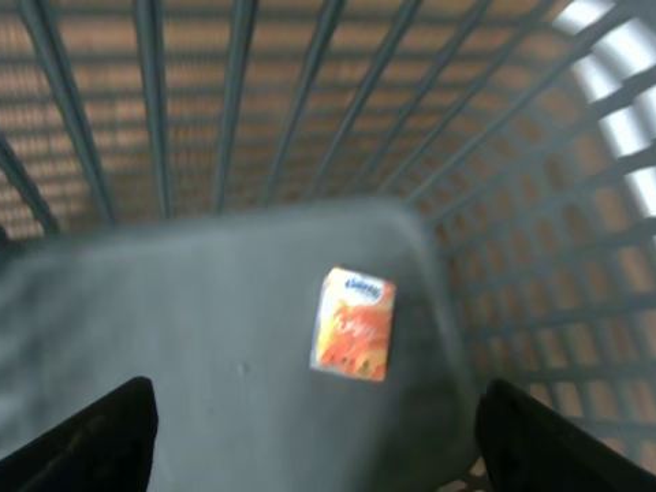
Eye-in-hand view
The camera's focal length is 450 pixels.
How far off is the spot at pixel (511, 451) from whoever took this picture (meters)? 0.080
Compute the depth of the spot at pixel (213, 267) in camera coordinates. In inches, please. 13.4
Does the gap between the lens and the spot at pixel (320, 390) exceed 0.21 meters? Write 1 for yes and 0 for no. 1
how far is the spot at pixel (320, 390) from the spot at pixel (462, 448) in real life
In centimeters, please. 12.2
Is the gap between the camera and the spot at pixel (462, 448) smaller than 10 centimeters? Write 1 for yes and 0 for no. 0
